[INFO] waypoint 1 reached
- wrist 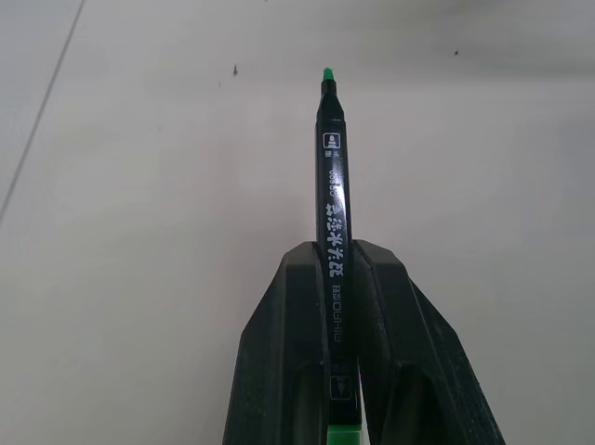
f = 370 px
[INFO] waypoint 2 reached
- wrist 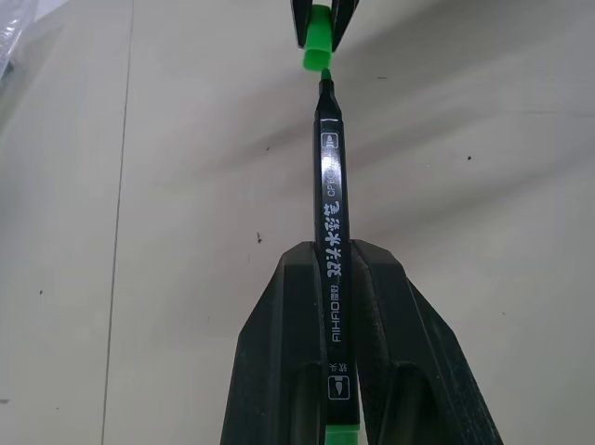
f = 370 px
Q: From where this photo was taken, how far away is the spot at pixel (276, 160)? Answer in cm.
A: 21.6 cm.
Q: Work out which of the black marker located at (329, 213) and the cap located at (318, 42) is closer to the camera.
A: The black marker.
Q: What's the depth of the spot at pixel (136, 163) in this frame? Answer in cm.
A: 27.8 cm.
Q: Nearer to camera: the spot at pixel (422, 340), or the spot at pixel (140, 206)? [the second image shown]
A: The spot at pixel (422, 340).
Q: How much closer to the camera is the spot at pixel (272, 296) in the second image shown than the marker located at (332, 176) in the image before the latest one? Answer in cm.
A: 2.2 cm.
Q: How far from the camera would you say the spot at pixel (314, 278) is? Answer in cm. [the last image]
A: 7.5 cm.
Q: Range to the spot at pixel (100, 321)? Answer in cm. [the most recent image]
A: 22.5 cm.
